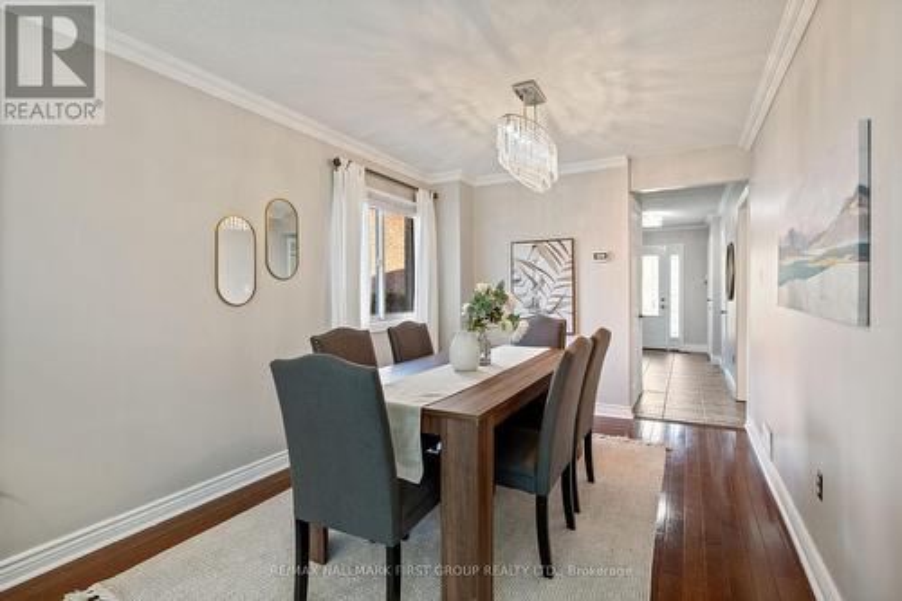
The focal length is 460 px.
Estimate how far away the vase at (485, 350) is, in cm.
284.0
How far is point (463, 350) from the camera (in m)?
2.566
